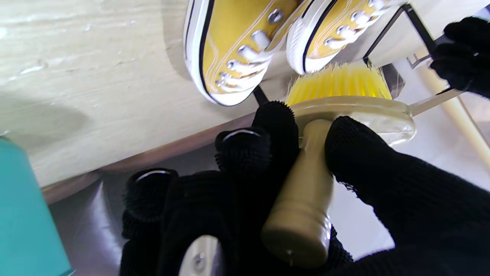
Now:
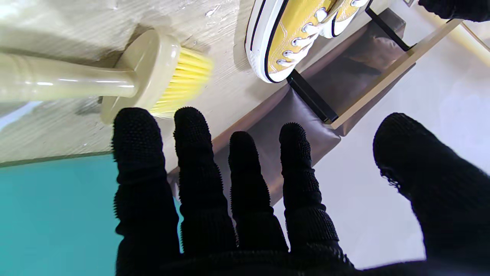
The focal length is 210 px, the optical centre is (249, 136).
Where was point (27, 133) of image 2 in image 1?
out of view
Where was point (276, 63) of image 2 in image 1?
[214, 83]
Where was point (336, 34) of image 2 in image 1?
[309, 72]
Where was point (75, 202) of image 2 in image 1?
out of view
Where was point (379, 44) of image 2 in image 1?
hidden
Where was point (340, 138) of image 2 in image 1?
hidden
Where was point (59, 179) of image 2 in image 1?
out of view
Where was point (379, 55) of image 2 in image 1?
hidden
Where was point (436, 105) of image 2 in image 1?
hidden
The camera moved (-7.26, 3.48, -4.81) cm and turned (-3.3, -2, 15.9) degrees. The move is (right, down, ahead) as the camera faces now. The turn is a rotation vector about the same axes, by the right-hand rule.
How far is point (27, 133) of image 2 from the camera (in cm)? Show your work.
Same point in image 1: out of view, so can't triangulate
Depth by eye ≈ 14.0 cm
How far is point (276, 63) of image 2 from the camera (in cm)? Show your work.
Same point in image 1: (214, 83)
Lens distortion: small
Without the rotation = (214, 83) rotated by (3.3, 2, -15.9) degrees = (206, 81)
Disparity in x = 206 − 276 = -70 px
Pixels from centre = 206 − 249 = -43 px
Depth = (focal length × move right − pixels from centre × move ahead) / disparity = (210 × (-7.26) − (-43) × (-4.81)) / (-70) = (-1524.6 − 206.83) / (-70) = -1731.43 / (-70) = 24.7 cm
